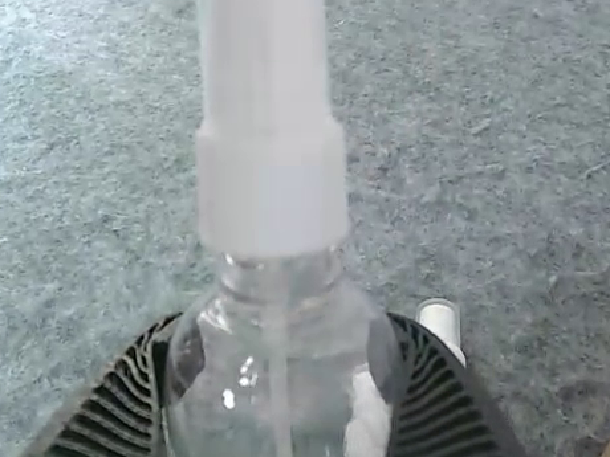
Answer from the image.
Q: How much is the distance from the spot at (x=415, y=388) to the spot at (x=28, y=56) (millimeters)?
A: 359
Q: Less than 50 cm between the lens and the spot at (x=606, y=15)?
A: Yes
